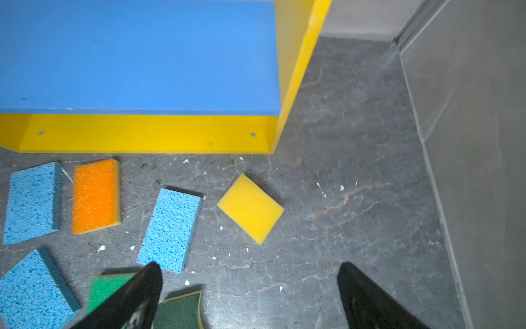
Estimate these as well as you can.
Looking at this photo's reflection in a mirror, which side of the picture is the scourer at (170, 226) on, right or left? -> right
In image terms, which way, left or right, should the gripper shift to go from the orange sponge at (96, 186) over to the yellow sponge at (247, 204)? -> right
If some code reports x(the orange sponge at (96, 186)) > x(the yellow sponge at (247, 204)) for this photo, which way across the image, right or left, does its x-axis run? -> left
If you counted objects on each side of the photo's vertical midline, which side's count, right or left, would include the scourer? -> left
